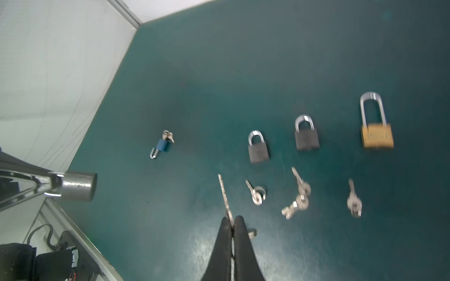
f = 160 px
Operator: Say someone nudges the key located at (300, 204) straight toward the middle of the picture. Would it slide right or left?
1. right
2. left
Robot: 2. left
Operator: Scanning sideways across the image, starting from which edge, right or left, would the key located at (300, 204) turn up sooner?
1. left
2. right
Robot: 2. right
